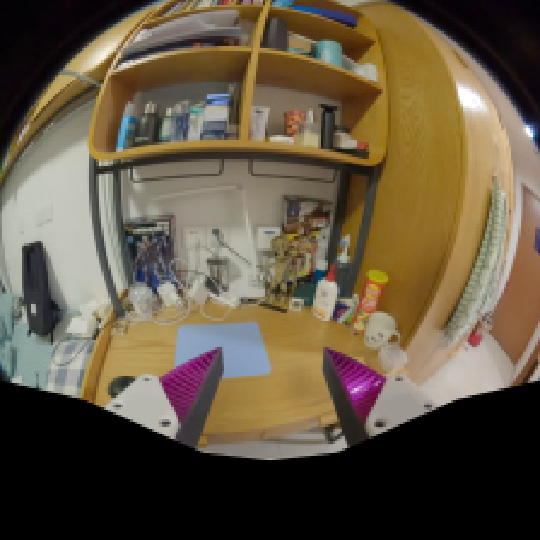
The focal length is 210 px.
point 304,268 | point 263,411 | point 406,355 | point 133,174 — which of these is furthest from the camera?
point 304,268

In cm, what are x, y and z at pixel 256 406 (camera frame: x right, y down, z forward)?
(-3.3, 32.5, 42.4)

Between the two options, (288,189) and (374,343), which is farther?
(288,189)

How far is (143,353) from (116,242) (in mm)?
469

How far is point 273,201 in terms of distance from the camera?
79.2 cm

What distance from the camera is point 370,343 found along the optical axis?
1.945ft

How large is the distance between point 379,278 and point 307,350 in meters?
0.308

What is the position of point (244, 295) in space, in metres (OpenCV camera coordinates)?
(-0.099, 0.099, 0.803)

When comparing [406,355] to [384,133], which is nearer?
[384,133]

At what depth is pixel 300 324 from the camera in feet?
2.298

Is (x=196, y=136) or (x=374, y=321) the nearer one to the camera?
(x=196, y=136)

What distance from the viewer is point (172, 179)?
66.0 cm

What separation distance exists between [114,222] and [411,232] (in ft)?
3.383

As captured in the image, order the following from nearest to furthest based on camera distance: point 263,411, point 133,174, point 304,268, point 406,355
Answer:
point 263,411 < point 406,355 < point 133,174 < point 304,268

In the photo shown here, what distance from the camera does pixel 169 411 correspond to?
7.0cm

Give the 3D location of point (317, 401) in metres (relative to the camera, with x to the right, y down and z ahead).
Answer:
(0.115, 0.327, 0.439)

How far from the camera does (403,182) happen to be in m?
0.485

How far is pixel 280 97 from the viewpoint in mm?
574

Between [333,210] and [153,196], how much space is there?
732 millimetres

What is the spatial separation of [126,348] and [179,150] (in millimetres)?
602

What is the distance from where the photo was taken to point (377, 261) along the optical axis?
66.0 cm

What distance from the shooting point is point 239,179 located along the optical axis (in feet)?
2.367

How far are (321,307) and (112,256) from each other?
870 mm
